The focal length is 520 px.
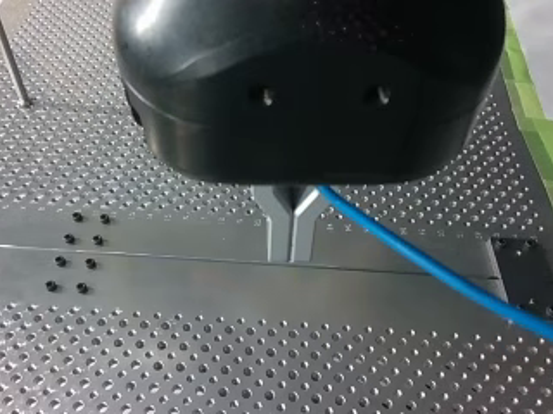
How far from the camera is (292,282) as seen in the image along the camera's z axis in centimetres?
52.7

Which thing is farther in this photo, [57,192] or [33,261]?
[57,192]

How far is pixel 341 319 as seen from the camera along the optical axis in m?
0.501

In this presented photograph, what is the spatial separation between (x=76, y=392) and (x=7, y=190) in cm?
27.0

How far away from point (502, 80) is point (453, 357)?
18.49 inches

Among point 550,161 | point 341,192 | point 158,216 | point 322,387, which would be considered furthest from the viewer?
point 550,161

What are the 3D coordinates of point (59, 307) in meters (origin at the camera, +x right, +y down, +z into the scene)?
(-0.207, 0.097, 0.491)

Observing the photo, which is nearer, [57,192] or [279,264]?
[279,264]

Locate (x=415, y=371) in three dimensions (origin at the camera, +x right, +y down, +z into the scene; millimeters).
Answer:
(124, 147, 471)

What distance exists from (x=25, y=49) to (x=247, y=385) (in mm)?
621

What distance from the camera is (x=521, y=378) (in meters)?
0.472

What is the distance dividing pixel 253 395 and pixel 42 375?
0.184 meters

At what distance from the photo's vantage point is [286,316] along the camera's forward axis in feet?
1.640

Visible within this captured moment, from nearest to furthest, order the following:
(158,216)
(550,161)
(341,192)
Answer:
(158,216)
(341,192)
(550,161)

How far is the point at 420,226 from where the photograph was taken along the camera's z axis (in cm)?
58.6

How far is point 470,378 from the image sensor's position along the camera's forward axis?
18.47 inches

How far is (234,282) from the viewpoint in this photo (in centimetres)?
52.3

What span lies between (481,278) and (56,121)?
1.777 ft

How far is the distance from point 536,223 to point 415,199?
13.2 cm

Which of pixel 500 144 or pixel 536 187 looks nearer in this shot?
pixel 536 187

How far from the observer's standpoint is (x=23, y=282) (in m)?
0.507

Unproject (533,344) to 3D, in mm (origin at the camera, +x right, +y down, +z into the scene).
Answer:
(237, 128, 496)

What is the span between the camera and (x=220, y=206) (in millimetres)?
591
